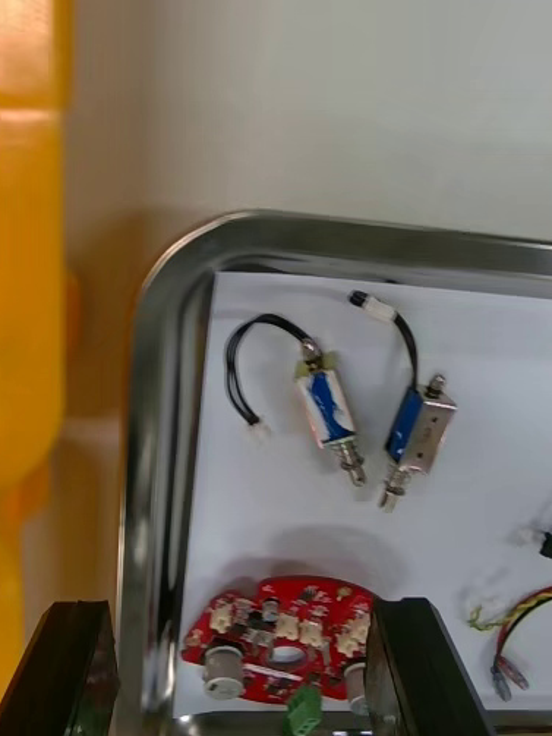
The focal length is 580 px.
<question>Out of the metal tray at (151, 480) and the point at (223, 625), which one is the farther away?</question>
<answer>The point at (223, 625)</answer>
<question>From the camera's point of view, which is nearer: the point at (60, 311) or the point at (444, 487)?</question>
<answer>The point at (60, 311)</answer>
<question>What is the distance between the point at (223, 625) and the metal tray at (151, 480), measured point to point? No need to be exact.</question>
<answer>8cm</answer>
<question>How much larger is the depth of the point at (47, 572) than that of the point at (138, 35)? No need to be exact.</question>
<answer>6cm</answer>
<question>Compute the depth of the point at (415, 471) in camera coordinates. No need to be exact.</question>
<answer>22cm</answer>
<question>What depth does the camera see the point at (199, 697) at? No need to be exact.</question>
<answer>26cm</answer>
